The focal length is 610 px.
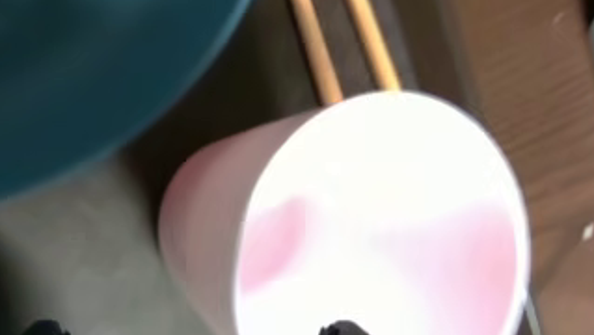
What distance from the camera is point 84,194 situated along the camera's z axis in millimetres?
184

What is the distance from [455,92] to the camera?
0.254 meters

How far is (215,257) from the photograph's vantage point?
0.428ft

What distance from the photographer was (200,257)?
0.465 feet

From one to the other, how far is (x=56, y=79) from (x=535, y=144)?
210mm

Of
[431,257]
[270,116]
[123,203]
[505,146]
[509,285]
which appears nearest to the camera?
[509,285]

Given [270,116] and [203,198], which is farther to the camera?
[270,116]

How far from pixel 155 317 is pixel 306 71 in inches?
4.00

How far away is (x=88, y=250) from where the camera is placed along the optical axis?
18.5cm

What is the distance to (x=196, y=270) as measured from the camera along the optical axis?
5.82 inches

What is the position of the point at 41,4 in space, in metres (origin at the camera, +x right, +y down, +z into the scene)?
(-0.077, -0.050, 0.172)

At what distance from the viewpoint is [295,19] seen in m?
0.221

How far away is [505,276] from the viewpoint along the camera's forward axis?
14.9 centimetres

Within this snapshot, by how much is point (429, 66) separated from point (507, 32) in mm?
49

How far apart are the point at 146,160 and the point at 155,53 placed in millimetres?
48

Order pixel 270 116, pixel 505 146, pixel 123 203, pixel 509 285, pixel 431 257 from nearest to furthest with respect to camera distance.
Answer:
pixel 509 285, pixel 431 257, pixel 123 203, pixel 270 116, pixel 505 146

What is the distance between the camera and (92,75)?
0.527 feet

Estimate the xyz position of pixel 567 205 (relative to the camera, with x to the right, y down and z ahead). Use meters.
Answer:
(0.119, 0.017, 0.297)

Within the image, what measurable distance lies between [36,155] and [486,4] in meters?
0.204

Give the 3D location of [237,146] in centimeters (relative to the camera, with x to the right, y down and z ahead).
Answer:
(-1.5, -0.5, 15.2)

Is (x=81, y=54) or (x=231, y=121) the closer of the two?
(x=81, y=54)

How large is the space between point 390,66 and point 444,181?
8.7cm

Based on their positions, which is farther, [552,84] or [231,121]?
[552,84]
